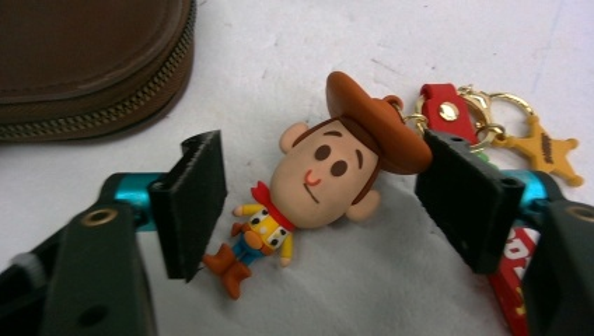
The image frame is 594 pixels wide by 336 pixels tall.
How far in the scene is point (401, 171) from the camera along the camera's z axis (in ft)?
0.280

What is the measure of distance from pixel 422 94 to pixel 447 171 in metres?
0.054

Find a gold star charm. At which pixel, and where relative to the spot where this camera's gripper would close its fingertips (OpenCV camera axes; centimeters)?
[547, 150], offset (8.4, -1.3, 0.0)

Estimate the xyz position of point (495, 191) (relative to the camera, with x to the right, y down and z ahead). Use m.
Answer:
(0.041, 0.005, 0.062)

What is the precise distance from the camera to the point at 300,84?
0.124 m

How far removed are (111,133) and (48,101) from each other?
0.072 ft

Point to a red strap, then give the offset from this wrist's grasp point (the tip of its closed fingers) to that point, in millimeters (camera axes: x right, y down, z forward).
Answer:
(444,105), offset (48, -30, 3)

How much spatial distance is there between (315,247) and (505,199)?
52 millimetres

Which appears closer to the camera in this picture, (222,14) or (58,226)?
(58,226)

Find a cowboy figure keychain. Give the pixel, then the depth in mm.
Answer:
(315, 185), 85 mm

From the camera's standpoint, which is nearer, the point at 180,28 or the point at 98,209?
the point at 98,209

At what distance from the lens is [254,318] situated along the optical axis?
0.085m

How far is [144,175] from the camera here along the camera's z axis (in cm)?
7.1

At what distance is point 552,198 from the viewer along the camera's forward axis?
0.067 metres

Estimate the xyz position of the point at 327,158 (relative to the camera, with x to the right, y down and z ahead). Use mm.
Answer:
(9, -2, 87)

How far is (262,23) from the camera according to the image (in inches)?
5.45

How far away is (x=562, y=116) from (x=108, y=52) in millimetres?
170

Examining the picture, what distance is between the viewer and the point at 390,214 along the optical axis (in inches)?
3.96

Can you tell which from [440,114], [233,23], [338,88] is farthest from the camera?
[233,23]

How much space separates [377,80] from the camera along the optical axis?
5.01 inches
